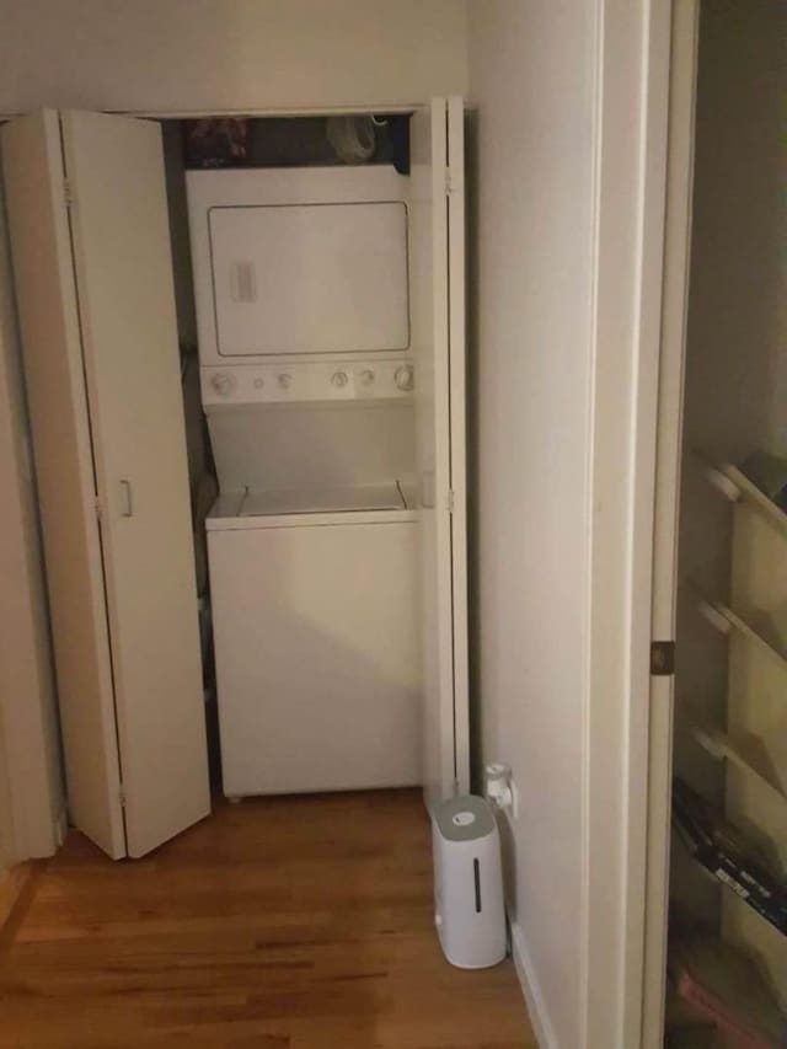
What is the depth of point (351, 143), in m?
2.754
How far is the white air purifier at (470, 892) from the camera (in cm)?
221.5
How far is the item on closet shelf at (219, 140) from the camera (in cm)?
277.9
